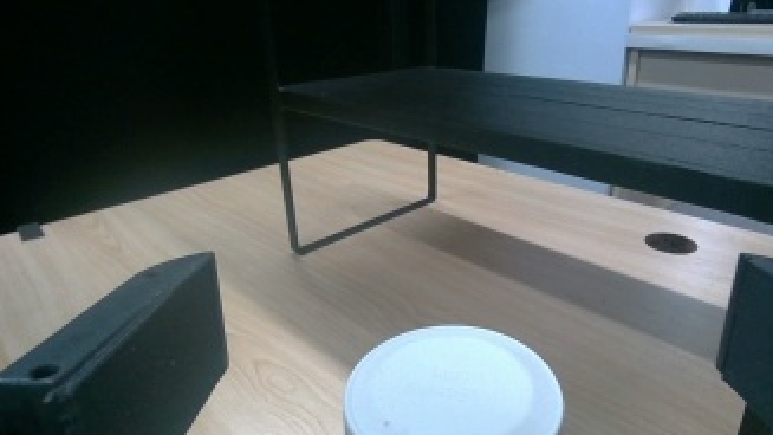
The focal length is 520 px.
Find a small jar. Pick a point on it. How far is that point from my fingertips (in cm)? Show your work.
Where the fingertips would meet: at (465, 263), depth: about 11.2 cm
Small jar: at (452, 421), depth: about 12.3 cm
Forward = object depth - fingertip depth = 12.3 - 11.2 = 1.1 cm
Right of the fingertips: about -0.2 cm
Down from the fingertips: about 3.8 cm
Total distance = sqrt(forward^2 + right^2 + down^2) = sqrt(1.1^2 + (-0.2)^2 + 3.8^2) = 4.0 cm
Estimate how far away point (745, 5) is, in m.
1.83
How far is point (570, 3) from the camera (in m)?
1.66
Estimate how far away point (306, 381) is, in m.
0.37
